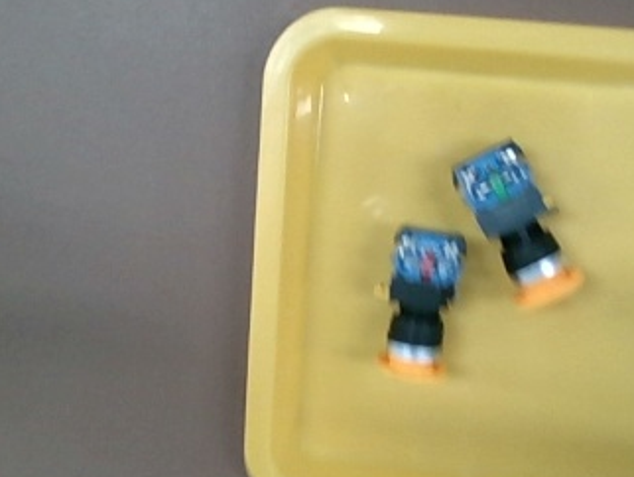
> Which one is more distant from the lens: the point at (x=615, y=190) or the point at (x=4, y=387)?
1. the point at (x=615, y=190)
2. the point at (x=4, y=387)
2
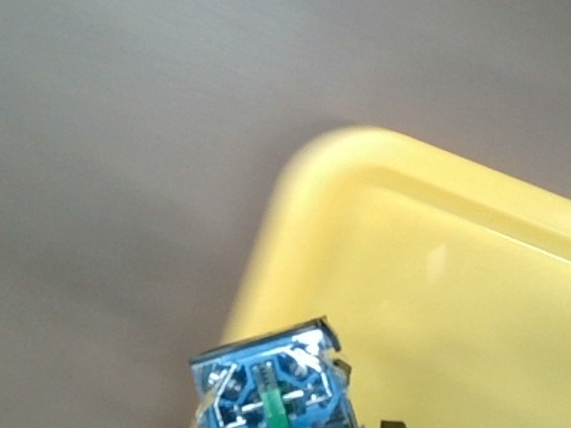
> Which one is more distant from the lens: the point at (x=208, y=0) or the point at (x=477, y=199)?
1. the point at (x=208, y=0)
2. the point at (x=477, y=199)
1
